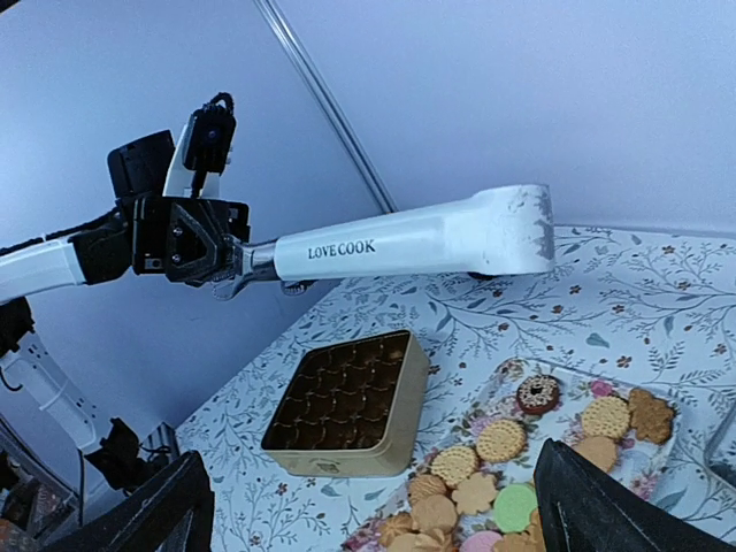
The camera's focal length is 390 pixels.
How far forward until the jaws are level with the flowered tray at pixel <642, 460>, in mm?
94 millimeters or so.
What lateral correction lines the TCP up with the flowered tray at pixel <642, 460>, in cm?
Around 22.8 centimeters to the right.
